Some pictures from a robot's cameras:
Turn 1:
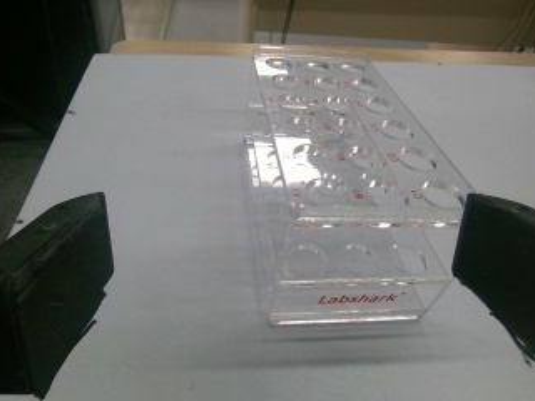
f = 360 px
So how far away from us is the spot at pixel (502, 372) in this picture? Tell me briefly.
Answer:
Roughly 17.3cm from the viewpoint.
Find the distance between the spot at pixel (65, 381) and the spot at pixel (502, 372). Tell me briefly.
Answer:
Roughly 19.2cm.
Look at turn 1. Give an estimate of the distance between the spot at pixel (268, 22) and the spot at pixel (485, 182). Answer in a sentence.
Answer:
The distance is about 138.8cm.
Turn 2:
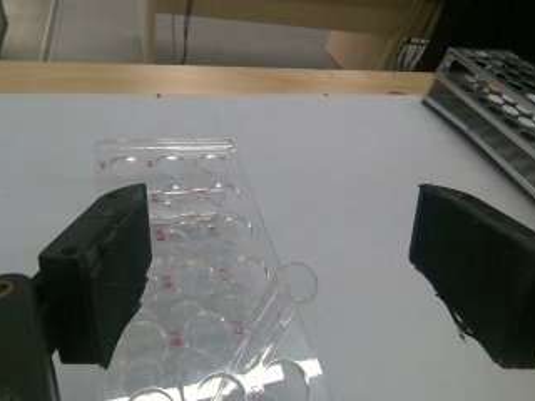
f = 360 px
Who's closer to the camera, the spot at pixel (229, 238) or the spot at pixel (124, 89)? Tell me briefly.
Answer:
The spot at pixel (229, 238), by the look of it.
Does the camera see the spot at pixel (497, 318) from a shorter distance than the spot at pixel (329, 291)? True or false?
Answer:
True
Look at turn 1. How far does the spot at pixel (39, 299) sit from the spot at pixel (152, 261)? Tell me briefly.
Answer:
Best guess: 13.5cm.
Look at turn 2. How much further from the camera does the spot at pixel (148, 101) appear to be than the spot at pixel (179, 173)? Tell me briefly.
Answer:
Roughly 16.0cm farther from the camera.
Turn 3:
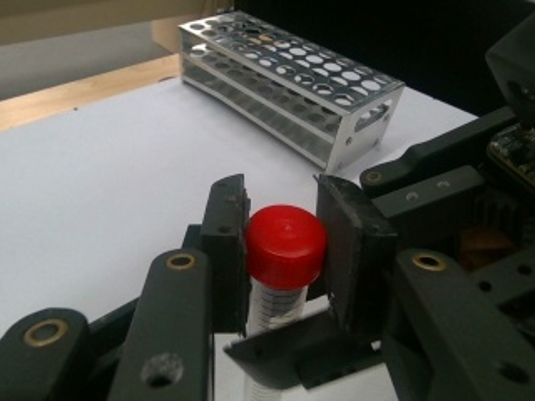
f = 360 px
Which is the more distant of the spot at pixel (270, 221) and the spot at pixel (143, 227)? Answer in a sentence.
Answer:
That's the spot at pixel (143, 227).
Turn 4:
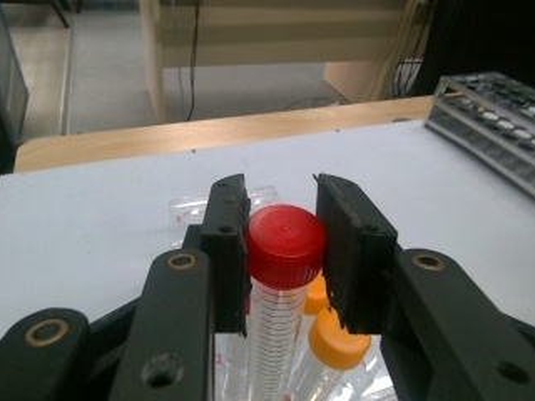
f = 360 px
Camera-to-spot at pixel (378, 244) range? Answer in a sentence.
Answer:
The spot at pixel (378, 244) sits about 7.9cm away.
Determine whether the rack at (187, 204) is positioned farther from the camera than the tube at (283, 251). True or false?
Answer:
True
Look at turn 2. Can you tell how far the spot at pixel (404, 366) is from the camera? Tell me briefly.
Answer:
About 22.4cm from the camera.
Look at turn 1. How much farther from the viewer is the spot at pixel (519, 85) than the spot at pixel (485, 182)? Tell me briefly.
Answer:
14.7cm.
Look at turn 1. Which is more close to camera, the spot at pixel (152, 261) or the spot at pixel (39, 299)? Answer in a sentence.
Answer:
I'd say the spot at pixel (39, 299).
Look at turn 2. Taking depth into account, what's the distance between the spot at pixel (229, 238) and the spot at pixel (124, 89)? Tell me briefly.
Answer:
29.5cm
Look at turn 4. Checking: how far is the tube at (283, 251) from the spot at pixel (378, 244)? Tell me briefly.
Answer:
Looks like 2.4cm.
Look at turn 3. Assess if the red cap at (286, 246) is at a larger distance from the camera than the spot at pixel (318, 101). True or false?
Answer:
False
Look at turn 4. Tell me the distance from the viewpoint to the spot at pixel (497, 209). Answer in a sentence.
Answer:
I'd say 40.4cm.
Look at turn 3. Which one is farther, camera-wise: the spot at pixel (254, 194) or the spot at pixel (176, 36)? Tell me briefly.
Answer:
The spot at pixel (176, 36), I'd say.
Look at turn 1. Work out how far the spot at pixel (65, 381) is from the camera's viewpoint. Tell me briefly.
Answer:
Approximately 14.2cm.
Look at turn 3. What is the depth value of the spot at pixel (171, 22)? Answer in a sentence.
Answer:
The spot at pixel (171, 22) sits about 202.5cm away.
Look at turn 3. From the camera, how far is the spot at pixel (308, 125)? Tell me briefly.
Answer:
35.3cm or so.
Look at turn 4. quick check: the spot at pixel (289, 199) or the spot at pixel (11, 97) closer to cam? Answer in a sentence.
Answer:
That's the spot at pixel (289, 199).
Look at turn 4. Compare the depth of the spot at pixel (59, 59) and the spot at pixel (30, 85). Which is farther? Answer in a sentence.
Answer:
The spot at pixel (59, 59) is the more distant one.
